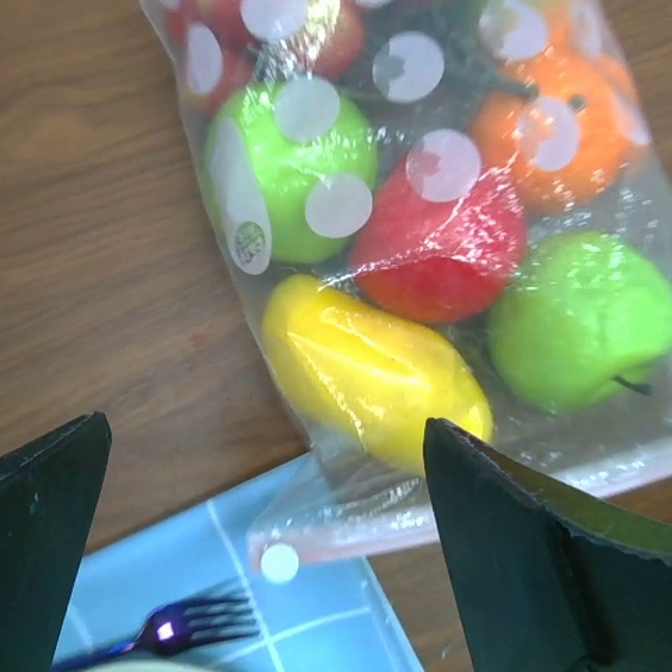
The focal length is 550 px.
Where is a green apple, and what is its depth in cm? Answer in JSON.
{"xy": [580, 315], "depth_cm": 21.4}
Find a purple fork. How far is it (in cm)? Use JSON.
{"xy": [167, 630], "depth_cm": 26.7}
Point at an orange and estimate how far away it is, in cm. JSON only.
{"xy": [553, 119], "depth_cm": 19.4}
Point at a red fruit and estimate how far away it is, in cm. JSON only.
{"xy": [440, 259], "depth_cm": 20.2}
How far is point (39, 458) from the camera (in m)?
0.103
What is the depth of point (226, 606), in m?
0.268
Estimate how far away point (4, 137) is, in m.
0.294
